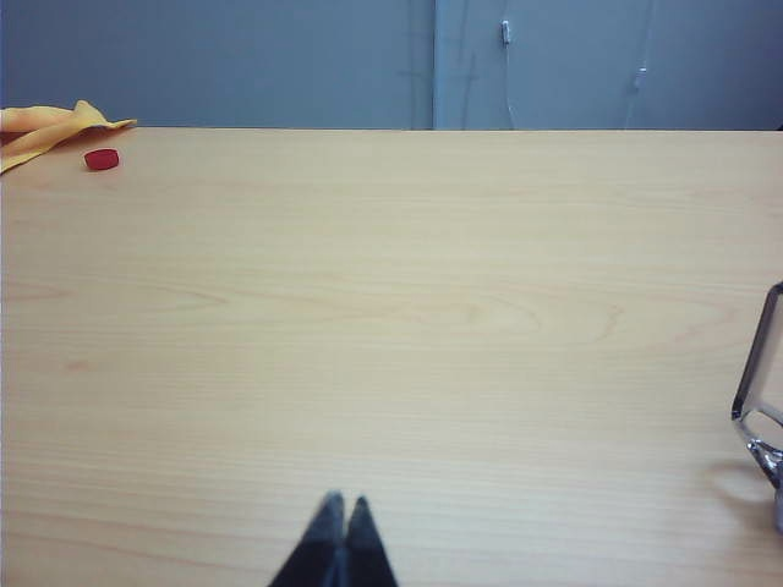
approach-axis distance from the jaw tips to the mug: 13.4 centimeters
sideways alignment to the mug: right 16.8 centimeters
